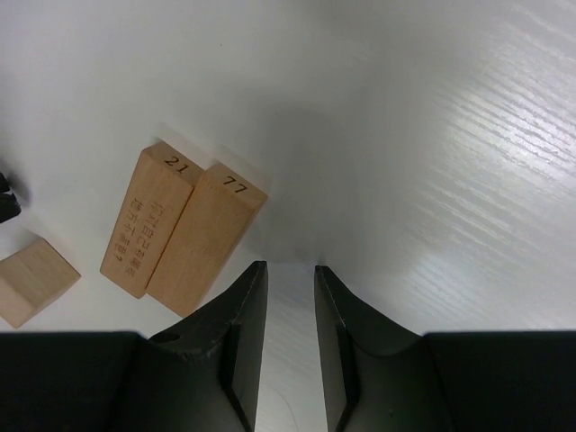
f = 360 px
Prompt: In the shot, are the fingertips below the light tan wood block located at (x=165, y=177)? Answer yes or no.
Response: Yes.

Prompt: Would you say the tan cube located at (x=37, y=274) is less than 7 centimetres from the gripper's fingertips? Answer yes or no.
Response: No.

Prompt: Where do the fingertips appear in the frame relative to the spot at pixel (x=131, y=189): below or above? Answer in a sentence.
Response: In the frame, the fingertips are below the spot at pixel (x=131, y=189).

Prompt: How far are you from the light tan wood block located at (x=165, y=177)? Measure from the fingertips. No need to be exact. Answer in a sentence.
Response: The distance from the fingertips to the light tan wood block located at (x=165, y=177) is 6 centimetres.

